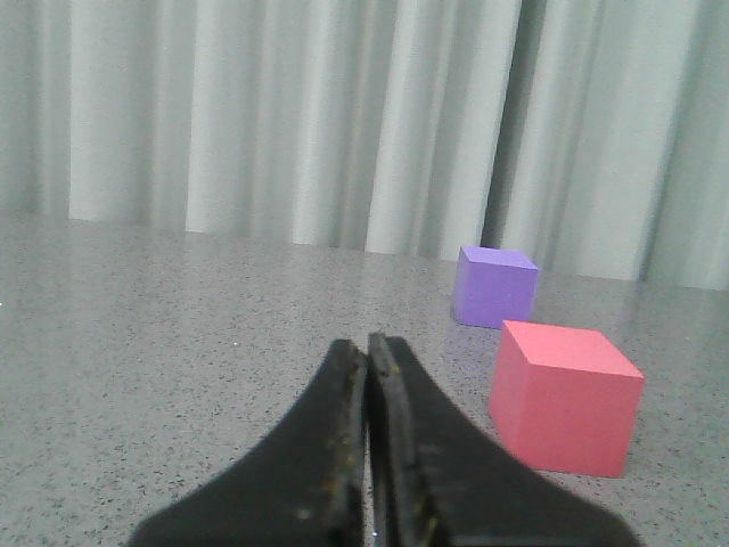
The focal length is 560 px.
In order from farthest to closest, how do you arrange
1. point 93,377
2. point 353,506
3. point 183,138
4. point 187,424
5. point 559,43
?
point 183,138
point 559,43
point 93,377
point 187,424
point 353,506

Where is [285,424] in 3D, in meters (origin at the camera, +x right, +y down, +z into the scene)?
(-0.012, 0.026, 0.083)

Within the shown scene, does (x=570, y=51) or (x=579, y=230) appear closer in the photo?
(x=570, y=51)

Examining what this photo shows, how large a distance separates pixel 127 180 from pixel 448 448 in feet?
2.386

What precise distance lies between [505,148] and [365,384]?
25.70 inches

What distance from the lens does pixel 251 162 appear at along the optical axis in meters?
0.725

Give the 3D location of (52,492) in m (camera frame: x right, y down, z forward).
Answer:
(-0.137, 0.107, 0.246)

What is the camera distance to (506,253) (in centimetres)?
52.7

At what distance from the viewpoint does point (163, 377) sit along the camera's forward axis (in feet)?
1.158

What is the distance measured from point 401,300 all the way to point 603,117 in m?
0.374

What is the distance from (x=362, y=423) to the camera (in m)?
0.099

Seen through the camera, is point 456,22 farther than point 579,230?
No

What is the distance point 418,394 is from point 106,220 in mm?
714

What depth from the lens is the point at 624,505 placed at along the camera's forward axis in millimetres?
282

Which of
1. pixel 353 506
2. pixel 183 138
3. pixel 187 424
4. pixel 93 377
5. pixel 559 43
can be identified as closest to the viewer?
pixel 353 506

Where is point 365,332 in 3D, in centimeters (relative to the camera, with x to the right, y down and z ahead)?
(0.0, 6.9, 45.8)

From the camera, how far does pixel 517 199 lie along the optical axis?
714 millimetres

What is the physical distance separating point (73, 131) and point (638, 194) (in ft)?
2.285

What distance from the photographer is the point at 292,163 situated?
0.713 meters

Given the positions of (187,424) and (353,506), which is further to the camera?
(187,424)

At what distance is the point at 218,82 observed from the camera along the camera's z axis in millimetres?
677

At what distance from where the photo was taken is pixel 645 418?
0.373 m

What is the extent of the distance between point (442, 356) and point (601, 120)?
43.8 cm
